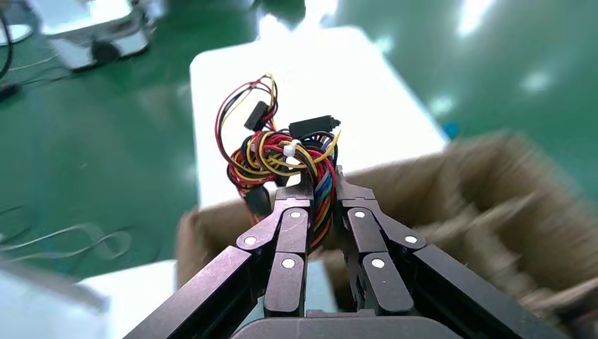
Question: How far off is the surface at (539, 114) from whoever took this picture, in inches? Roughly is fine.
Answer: 66 inches.

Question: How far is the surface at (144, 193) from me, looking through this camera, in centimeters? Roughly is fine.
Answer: 145 centimeters.

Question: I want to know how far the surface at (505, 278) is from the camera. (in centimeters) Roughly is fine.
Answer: 28 centimeters.

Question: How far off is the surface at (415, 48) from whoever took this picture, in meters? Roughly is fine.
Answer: 2.09 meters.

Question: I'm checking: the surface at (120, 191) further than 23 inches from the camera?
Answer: Yes.

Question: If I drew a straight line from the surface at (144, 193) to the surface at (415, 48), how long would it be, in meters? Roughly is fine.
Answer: 1.90 meters.

